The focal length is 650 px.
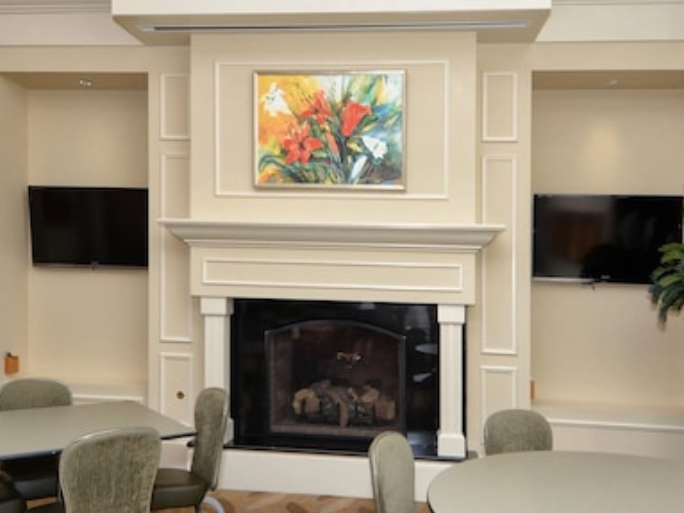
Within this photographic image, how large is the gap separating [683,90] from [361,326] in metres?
3.09

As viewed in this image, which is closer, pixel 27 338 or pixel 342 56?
pixel 342 56

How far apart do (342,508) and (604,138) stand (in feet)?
11.3

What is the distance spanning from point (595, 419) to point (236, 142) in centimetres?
323

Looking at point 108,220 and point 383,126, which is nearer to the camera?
point 383,126

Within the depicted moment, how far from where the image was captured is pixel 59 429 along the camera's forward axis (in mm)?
3079

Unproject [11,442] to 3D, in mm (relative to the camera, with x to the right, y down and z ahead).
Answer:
(-1453, 819, 2852)

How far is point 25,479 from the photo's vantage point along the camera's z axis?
3.26 metres

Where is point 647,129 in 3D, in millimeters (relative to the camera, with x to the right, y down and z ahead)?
(2382, -985, 5051)

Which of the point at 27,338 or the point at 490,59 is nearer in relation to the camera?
the point at 490,59

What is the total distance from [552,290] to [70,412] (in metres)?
3.57

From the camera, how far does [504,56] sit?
15.3 ft

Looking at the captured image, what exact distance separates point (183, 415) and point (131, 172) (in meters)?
2.10

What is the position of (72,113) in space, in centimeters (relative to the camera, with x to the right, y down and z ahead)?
(-228, -120, 555)

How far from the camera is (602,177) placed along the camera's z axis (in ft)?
16.8

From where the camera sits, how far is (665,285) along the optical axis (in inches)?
150

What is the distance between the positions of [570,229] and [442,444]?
188 cm

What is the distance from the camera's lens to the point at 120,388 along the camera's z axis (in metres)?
5.21

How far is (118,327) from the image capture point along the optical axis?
17.9 feet

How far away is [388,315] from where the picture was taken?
14.9 ft

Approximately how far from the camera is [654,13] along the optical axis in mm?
4521
